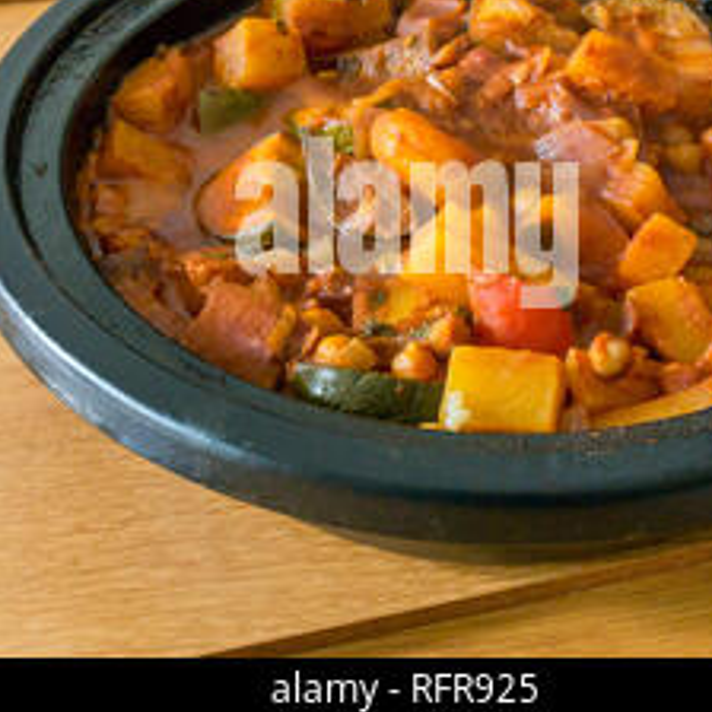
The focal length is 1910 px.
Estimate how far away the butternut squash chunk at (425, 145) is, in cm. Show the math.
Edge pixels: (383, 110), (467, 164)
True size ≈ 3.0 cm
Size in the image = √((467 - 383)² + (164 - 110)²) = 100 px
Depth = focal length · true size / size in the image = 1910 · 3.0 / 100 = 57.3 cm
